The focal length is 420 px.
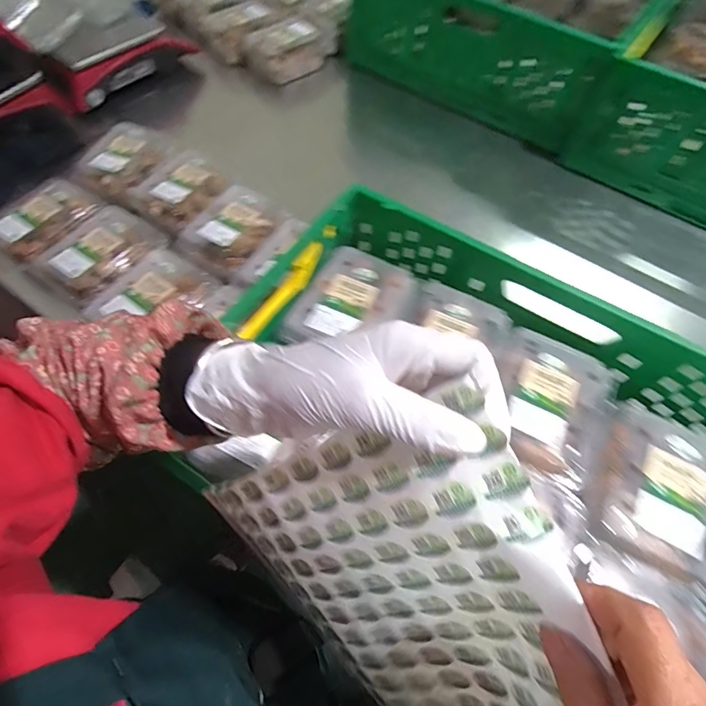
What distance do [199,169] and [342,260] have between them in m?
0.395

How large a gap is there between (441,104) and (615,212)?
467mm

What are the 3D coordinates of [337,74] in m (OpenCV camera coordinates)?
(-0.037, -0.681, 1.020)

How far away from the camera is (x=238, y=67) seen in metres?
1.031

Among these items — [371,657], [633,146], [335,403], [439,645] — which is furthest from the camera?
[633,146]

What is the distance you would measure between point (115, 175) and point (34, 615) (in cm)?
77.0

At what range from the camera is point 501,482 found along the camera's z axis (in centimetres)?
19.9

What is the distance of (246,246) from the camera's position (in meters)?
0.673

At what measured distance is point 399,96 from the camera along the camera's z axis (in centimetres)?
106.1

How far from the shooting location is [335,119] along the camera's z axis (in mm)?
1121

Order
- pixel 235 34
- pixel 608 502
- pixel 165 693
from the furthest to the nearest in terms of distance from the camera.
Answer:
pixel 235 34 → pixel 608 502 → pixel 165 693

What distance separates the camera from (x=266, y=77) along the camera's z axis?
101.4cm

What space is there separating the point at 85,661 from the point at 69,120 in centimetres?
102.8

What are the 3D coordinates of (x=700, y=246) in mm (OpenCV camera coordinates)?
(682, -209, 818)

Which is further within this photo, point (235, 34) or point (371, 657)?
point (235, 34)

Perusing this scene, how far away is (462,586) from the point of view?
0.744ft

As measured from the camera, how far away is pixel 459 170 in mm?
1034

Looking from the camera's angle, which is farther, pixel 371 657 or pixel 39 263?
pixel 39 263

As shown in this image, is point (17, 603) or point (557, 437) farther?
point (557, 437)

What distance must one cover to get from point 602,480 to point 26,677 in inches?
19.14

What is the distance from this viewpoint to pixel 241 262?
0.676 metres

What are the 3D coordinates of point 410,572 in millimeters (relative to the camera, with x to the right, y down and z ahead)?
(33, 127, 240)

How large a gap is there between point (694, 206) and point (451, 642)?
0.935 m
